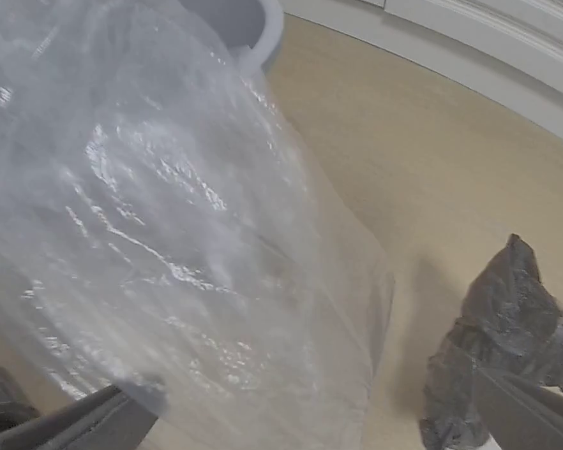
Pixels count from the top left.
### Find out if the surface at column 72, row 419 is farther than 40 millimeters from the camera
Yes

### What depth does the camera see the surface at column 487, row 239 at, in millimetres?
About 352 millimeters

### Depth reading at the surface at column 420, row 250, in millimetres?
About 348 millimeters

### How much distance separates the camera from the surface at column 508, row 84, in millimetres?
About 447 millimeters

